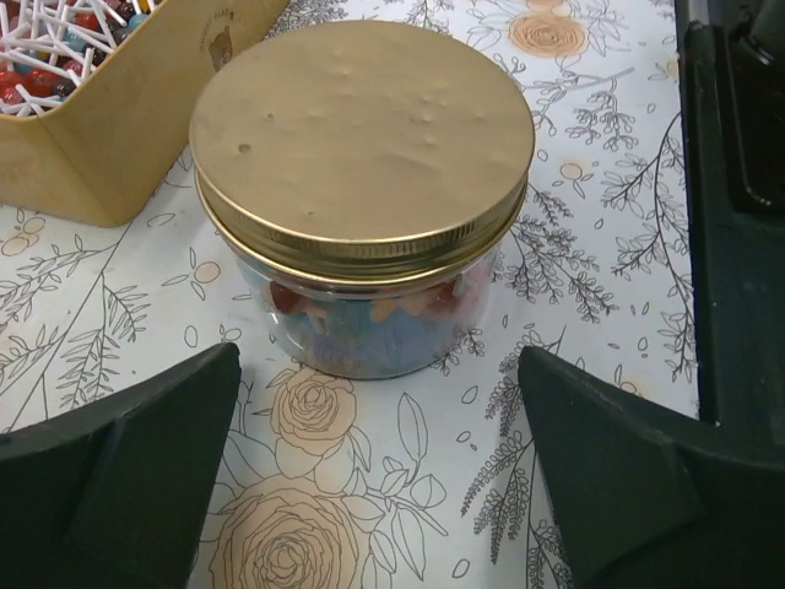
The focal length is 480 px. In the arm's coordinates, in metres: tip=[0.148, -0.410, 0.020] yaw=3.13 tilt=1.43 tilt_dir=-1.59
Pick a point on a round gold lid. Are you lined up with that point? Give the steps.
Round gold lid: pixel (363, 147)
Spot straight below the gripper: (378, 357)
Offset right in the picture ~ -0.003 m
Offset up in the picture ~ 0.021 m
Picture right, in the arm's axes = (cos(yaw), sin(yaw)) = (cos(3.13), sin(3.13)) = (-1.000, 0.012)
Picture up, in the arm's axes = (-sin(yaw), cos(yaw)) = (-0.012, -1.000)
Move = offset right * picture right + offset up * picture up = -0.003 * (-1.000, 0.012) + 0.021 * (-0.012, -1.000) = (0.003, -0.021) m
Target = tip + move = (0.148, -0.410) + (0.003, -0.021) = (0.151, -0.431) m
Length of the move = sqrt(0.003**2 + (-0.021)**2) = 0.021 m
Lined up (within 0.02 m)? 0.021 >= 0.02, so no
